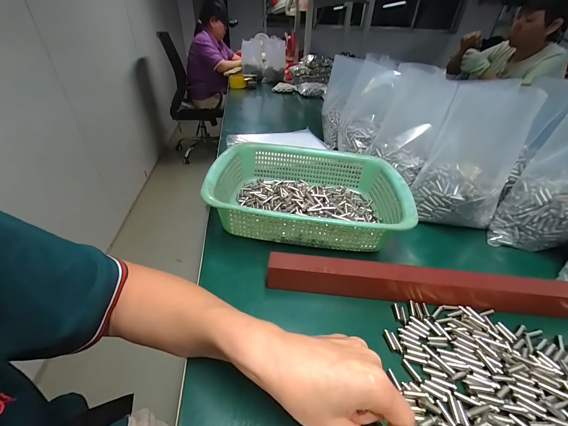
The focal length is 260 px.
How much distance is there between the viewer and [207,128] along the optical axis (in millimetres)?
2317

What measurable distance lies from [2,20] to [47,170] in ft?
2.626

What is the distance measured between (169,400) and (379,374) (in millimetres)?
397

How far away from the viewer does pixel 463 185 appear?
39.9 cm

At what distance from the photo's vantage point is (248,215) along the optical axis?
0.339 meters

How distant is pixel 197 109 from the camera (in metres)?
2.113

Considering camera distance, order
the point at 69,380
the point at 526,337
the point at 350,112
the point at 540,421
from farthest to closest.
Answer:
the point at 350,112, the point at 69,380, the point at 526,337, the point at 540,421

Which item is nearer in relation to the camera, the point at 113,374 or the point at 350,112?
the point at 113,374

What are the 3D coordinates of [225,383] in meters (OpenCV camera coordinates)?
(-0.051, 0.150, 0.225)

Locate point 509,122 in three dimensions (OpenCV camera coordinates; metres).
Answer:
(0.340, -0.136, 0.384)

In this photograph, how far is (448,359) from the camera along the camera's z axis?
0.828ft

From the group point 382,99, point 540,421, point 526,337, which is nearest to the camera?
point 540,421

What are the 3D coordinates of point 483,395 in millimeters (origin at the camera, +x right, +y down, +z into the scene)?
(175, 159, 223)

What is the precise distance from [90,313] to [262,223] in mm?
199

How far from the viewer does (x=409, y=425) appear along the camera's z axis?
17.3 cm

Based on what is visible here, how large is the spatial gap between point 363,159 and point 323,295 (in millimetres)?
281

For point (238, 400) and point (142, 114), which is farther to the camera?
point (142, 114)

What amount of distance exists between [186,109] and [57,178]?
103.3 centimetres

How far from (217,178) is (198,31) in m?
1.795

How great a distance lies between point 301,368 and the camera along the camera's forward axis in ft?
0.583

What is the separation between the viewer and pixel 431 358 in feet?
0.821

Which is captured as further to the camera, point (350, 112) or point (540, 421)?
point (350, 112)

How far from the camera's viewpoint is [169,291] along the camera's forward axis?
0.835ft
